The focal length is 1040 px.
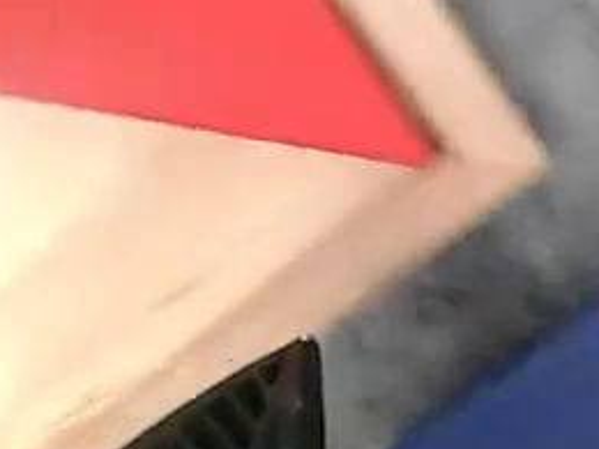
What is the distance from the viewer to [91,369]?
157 mm

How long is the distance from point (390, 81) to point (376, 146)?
0.033 feet

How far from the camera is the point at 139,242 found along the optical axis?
155 millimetres

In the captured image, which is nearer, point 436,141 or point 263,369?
point 263,369

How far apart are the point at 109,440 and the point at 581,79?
3.47 inches

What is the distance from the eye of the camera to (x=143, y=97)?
0.485ft

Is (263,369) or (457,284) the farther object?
(457,284)

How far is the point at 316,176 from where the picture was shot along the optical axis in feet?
0.504

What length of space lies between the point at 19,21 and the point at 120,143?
2.1cm

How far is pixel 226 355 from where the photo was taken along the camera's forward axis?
15.7cm

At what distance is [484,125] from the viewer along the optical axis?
0.487 feet

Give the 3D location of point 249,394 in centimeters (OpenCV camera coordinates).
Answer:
(-0.6, 1.9, 11.9)

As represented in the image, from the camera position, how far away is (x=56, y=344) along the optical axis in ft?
0.515

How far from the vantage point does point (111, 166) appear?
154mm

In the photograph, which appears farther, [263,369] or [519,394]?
[519,394]

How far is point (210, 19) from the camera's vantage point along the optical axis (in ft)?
0.481

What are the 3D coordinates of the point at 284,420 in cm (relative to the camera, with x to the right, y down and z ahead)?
(-0.2, 2.2, 11.5)

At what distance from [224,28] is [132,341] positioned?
4.8 centimetres

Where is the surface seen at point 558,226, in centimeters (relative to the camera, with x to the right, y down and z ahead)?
(4.0, 0.0, 15.6)

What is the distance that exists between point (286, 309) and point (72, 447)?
0.122 feet

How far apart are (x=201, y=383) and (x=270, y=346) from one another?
0.038 ft
